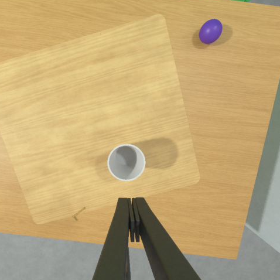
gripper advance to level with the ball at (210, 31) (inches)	9.1
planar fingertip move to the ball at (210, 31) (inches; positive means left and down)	-6.9, -9.7
